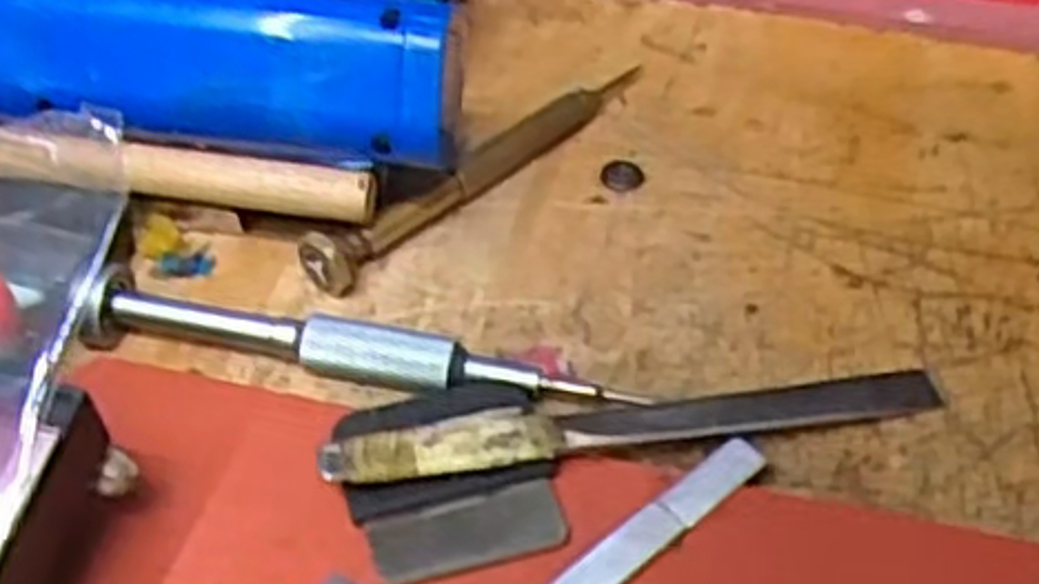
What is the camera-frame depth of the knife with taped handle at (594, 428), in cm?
25.6
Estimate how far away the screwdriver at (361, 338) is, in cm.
26.6
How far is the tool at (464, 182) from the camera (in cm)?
30.9
